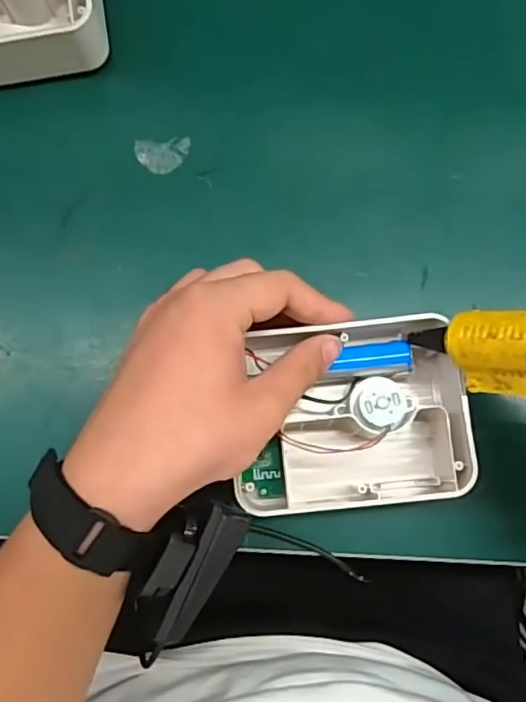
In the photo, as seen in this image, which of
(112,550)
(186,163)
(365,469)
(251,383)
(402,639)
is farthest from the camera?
(402,639)

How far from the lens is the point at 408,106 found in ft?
1.272

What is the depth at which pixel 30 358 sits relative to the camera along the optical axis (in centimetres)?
36.0

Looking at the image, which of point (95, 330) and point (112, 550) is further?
point (95, 330)

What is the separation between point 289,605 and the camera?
1.880ft

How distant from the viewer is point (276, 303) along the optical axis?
0.974 feet

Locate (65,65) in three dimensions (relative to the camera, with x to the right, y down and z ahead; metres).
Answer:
(-0.121, -0.173, 0.376)

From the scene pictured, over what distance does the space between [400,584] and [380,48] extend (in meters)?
0.458

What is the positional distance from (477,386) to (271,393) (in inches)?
4.15

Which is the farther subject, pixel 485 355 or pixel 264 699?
pixel 264 699

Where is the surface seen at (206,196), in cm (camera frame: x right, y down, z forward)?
(-3.6, -9.5, 37.8)

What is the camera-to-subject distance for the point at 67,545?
246 mm

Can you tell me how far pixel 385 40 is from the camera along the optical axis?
388mm

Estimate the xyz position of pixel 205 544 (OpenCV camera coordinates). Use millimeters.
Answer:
(-28, 93, 279)

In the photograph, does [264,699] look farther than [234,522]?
Yes

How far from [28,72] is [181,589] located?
1.045 ft

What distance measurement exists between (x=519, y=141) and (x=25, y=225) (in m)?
0.312

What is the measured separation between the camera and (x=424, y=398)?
13.80 inches

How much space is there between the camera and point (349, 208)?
1.269 ft

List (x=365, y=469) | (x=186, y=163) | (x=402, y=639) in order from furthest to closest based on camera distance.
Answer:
(x=402, y=639), (x=186, y=163), (x=365, y=469)

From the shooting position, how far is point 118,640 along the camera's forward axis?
1.015 feet

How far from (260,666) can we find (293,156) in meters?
0.342

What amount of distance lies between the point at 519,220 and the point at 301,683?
0.327 meters
